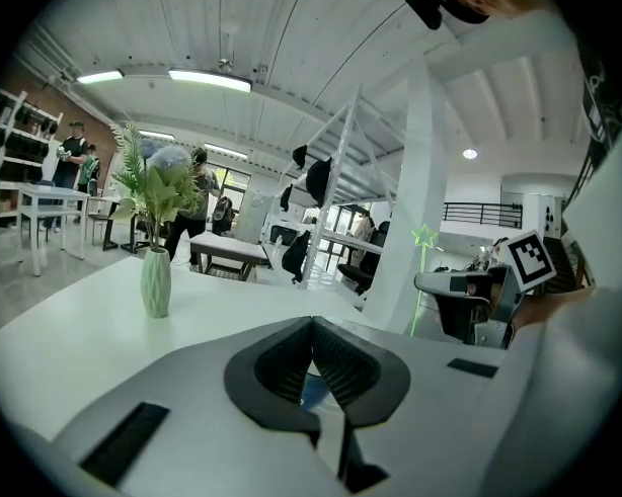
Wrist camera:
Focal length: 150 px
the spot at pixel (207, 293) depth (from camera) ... 14.8 in
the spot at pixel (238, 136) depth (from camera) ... 131.7 in
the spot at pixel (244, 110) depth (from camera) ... 92.9 in
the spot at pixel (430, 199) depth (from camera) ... 29.7 in
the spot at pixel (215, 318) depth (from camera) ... 11.5 in
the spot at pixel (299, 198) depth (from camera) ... 95.8 in
